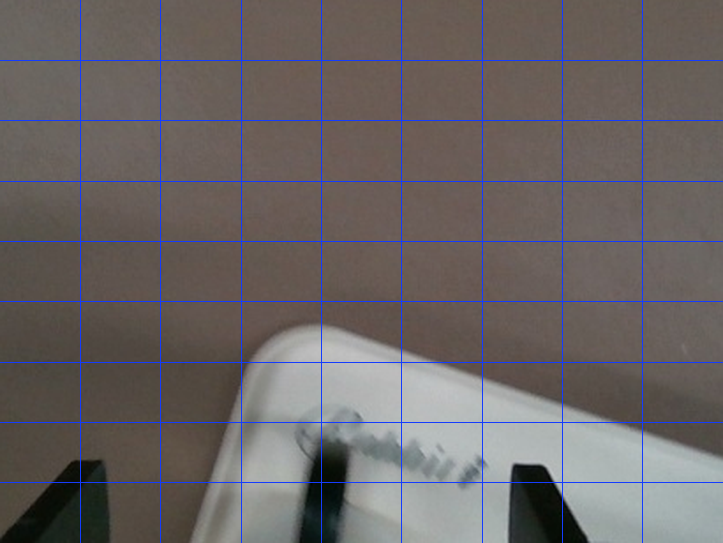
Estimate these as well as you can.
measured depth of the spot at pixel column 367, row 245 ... 31.6 cm.
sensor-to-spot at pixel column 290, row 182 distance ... 31.6 cm.
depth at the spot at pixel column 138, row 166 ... 31.9 cm.
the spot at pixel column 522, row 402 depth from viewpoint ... 31.2 cm.
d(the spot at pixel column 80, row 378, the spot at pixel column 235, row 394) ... 7.5 cm.
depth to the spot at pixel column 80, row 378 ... 32.4 cm.
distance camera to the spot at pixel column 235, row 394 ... 32.1 cm.
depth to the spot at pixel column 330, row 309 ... 31.8 cm.
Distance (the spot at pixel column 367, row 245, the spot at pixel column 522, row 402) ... 10.0 cm.
